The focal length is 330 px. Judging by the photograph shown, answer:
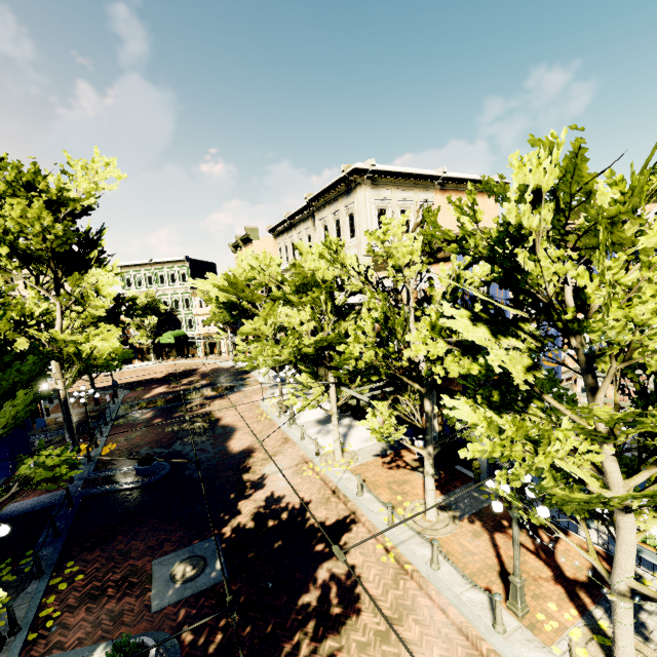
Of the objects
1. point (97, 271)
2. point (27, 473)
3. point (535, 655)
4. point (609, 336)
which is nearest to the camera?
point (609, 336)

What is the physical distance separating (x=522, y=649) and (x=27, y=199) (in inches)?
948

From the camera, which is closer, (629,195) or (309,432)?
(629,195)

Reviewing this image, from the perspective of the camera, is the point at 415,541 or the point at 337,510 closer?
the point at 415,541

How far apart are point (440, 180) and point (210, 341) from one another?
38.3m

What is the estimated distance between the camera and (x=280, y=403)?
72.8ft

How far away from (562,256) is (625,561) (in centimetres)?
570

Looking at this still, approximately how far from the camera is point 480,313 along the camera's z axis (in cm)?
624

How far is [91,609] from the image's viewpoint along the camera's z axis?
30.3 feet

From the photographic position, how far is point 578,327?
186 inches

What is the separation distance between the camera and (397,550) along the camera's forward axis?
10.3 m

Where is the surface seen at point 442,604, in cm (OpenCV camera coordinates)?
(295, 711, 848)

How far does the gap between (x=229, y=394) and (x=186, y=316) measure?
78.8 feet

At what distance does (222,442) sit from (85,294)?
35.7ft

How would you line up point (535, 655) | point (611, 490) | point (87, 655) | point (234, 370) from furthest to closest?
point (234, 370)
point (87, 655)
point (535, 655)
point (611, 490)

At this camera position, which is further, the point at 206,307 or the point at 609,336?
the point at 206,307

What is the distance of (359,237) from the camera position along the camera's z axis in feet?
58.5

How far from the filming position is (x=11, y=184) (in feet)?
48.3

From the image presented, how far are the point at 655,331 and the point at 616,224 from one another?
148 centimetres

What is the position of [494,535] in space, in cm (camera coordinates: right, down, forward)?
(525, 655, 1041)

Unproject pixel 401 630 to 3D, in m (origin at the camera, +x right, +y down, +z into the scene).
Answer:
(1.77, 7.29, 7.92)

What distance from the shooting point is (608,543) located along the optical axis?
9.34 metres

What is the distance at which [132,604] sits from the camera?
927 cm
